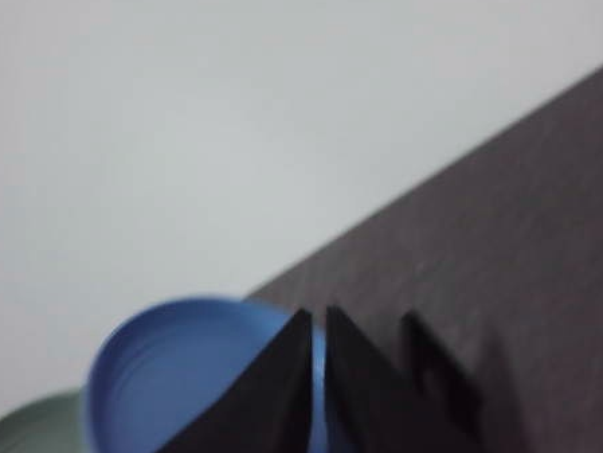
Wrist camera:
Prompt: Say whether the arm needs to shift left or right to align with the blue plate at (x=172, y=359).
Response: left

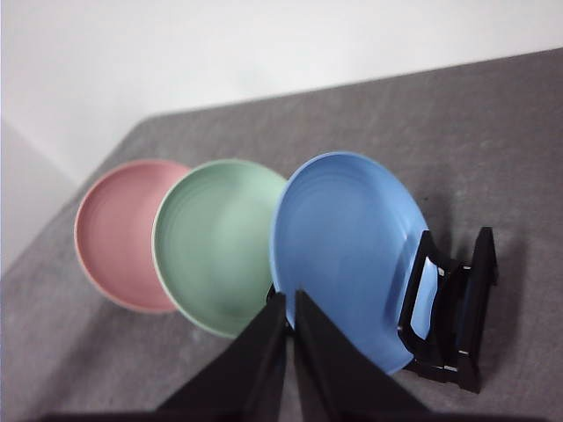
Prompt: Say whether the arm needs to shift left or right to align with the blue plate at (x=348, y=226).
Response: right

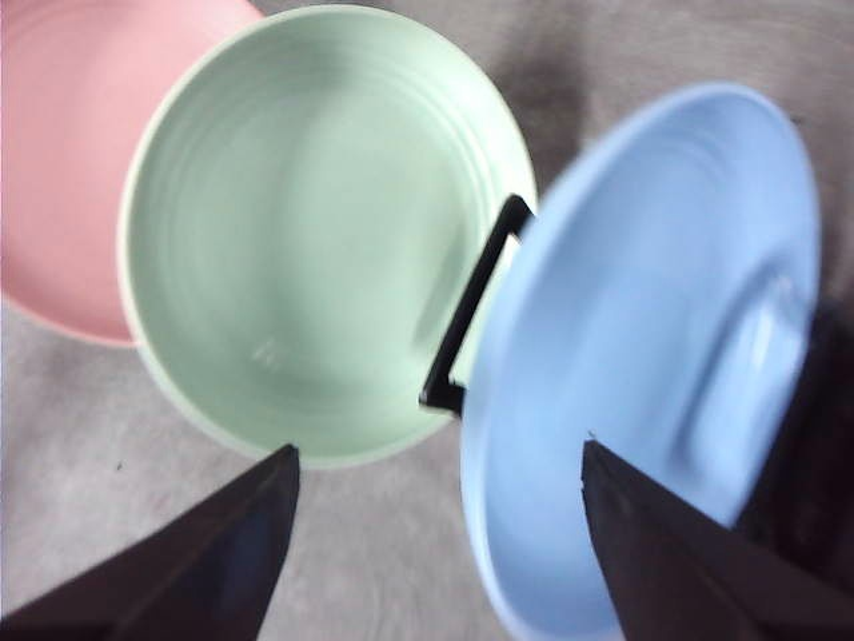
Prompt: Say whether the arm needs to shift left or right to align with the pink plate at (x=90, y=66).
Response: left

